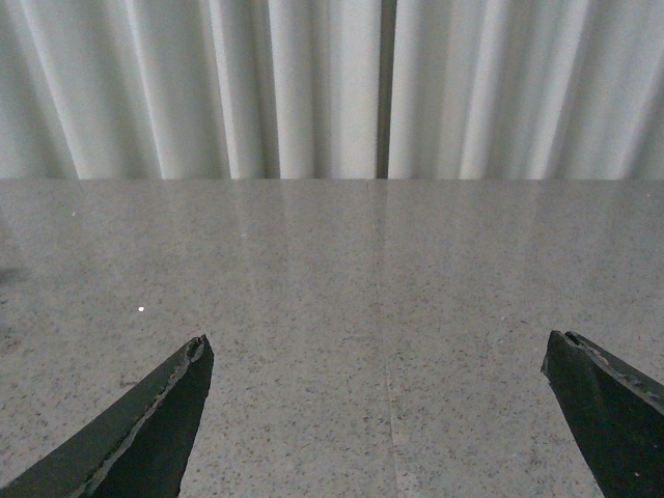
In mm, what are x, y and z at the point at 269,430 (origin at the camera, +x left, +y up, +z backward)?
(41, -113, -265)

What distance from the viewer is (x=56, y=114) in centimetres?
65.7

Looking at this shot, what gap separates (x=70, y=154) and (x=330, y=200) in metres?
0.463

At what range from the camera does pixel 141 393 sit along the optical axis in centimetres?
7.6

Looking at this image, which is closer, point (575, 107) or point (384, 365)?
point (384, 365)

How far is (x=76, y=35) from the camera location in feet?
1.934

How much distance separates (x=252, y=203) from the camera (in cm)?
57.9

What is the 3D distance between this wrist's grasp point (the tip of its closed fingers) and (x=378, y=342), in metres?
0.240

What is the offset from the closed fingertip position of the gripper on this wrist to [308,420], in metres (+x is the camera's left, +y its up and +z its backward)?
(0.023, -0.087, -0.170)

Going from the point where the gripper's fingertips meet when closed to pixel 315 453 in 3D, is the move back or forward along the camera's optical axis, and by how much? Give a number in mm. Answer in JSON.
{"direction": "forward", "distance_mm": 149}

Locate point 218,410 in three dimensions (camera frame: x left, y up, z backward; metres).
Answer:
(0.077, -0.106, -0.277)

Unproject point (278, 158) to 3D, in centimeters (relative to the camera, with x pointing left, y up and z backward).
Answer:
(8.9, 15.9, -68.7)

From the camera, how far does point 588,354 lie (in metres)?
0.086

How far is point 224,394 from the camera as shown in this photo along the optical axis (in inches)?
11.36

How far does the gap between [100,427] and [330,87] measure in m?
0.630

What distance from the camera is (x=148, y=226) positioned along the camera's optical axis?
520mm

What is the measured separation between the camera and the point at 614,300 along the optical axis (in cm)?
38.2

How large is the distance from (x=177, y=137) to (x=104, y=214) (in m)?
0.181

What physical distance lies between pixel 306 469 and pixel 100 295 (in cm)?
27.1

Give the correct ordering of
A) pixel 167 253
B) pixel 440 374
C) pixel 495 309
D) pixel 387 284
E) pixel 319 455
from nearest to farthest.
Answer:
pixel 319 455, pixel 440 374, pixel 495 309, pixel 387 284, pixel 167 253

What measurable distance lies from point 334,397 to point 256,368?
0.211 feet

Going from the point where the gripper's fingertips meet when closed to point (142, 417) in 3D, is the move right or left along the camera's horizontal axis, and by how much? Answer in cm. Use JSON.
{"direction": "left", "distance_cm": 4.0}

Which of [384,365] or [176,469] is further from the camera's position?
[384,365]

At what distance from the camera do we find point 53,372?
307 millimetres

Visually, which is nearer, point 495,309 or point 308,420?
point 308,420

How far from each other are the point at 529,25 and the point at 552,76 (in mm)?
81

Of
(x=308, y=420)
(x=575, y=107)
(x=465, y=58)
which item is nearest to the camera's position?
(x=308, y=420)
